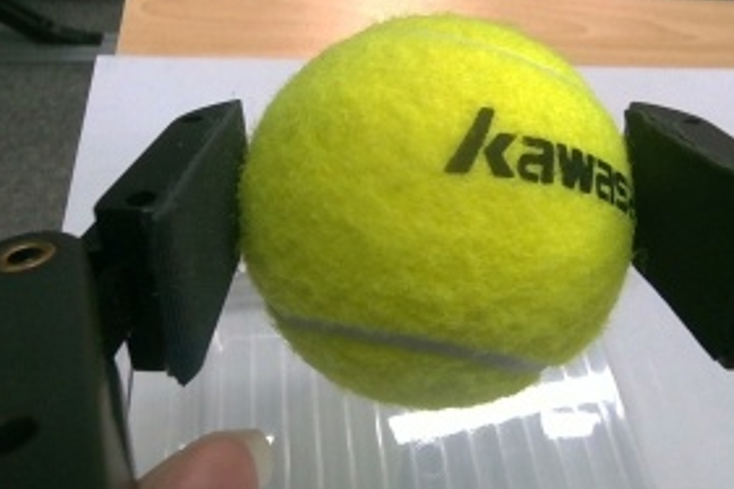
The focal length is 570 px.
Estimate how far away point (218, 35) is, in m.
0.33
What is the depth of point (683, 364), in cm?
22.2
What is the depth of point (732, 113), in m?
0.32
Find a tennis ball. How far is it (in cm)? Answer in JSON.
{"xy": [437, 213], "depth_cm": 6.4}
